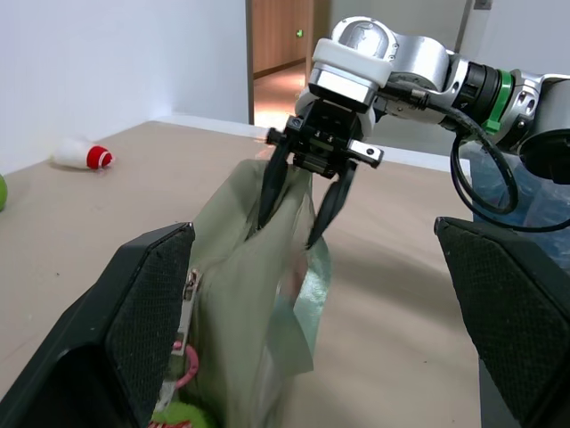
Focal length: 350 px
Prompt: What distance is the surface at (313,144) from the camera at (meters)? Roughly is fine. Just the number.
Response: 0.27

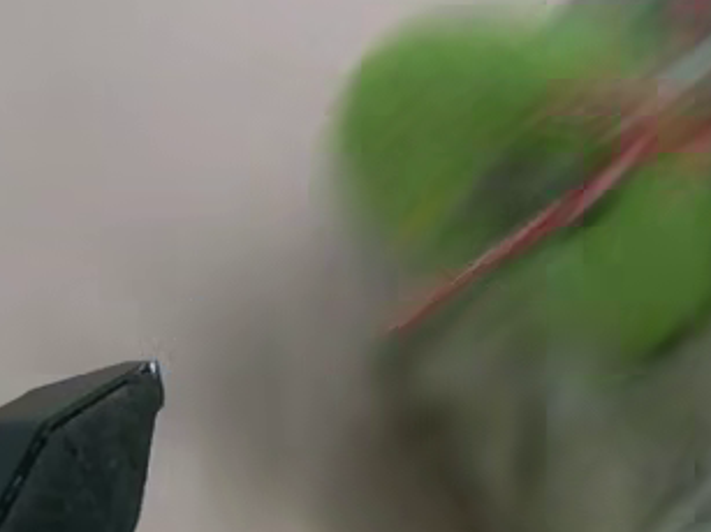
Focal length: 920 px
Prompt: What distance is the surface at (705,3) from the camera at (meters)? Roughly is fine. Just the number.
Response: 0.16

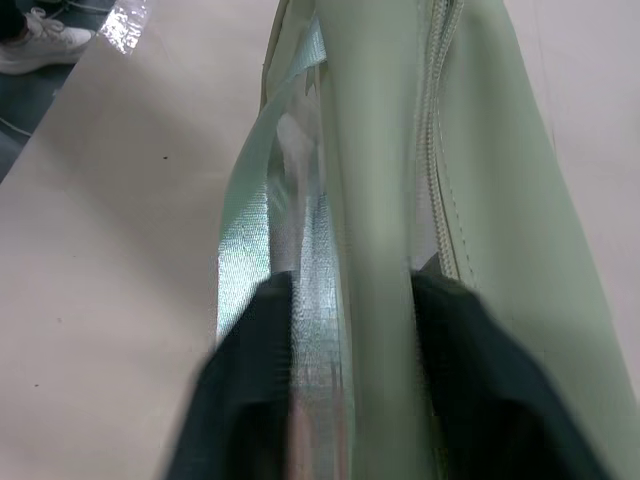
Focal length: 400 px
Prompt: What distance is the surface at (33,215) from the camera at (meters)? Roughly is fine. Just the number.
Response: 0.21

